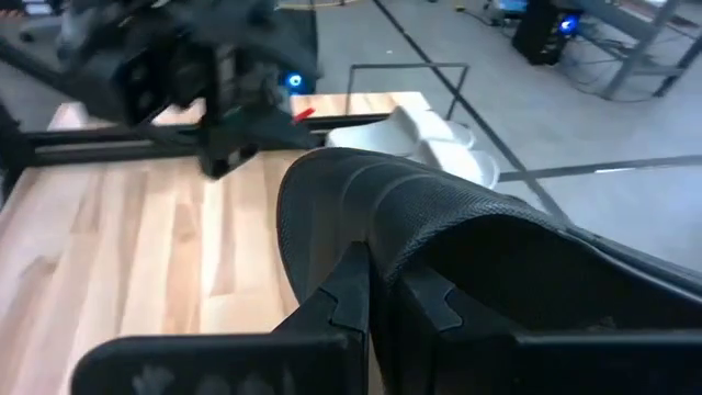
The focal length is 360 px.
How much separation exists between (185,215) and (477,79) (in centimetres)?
291.7

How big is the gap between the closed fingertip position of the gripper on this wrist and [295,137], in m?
0.16

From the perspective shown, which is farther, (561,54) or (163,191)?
(561,54)

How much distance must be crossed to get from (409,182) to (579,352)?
0.08 meters

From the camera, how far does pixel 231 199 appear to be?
57.1cm

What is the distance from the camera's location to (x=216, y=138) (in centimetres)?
25.7

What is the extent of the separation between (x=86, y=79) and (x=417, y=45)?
3.48 m

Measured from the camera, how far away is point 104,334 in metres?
0.41

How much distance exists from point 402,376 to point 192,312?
0.42 metres

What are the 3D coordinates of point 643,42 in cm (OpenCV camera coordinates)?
(225.6, -116.7, 271.0)

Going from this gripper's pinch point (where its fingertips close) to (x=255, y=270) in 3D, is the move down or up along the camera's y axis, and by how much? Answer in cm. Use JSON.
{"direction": "down", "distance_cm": 8.5}

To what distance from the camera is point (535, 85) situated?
3.00 meters

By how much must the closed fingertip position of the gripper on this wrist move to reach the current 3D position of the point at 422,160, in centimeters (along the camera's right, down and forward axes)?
(10.3, -7.1, 44.6)

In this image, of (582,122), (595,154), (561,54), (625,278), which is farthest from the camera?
(561,54)

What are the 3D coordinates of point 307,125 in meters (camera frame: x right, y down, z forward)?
(-0.082, -0.135, 0.703)

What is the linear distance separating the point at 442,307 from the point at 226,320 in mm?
424

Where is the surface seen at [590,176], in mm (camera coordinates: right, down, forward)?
(1491, -114, 2188)

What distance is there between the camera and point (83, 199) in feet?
1.76

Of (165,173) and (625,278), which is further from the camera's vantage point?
(165,173)

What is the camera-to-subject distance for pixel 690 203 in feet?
6.87

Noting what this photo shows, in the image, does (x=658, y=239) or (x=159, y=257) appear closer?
(x=159, y=257)

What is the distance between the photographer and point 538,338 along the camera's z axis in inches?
1.39

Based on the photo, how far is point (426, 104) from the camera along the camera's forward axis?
841 mm

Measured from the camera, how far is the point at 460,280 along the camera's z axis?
13.3 cm

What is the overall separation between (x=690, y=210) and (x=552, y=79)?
1.55 metres

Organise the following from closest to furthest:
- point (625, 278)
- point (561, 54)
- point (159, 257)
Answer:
point (625, 278)
point (159, 257)
point (561, 54)

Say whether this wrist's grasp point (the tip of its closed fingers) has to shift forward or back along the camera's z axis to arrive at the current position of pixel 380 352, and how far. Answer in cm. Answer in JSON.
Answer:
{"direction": "back", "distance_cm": 2.0}
